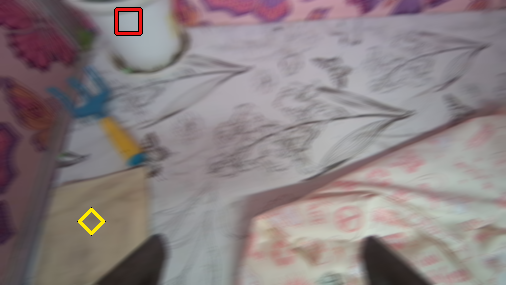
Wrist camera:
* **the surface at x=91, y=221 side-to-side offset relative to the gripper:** left 24.8 centimeters
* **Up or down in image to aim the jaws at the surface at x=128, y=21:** up
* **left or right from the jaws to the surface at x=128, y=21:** left
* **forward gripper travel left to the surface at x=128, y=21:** 29.3 centimeters
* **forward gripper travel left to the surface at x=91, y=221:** 13.9 centimeters
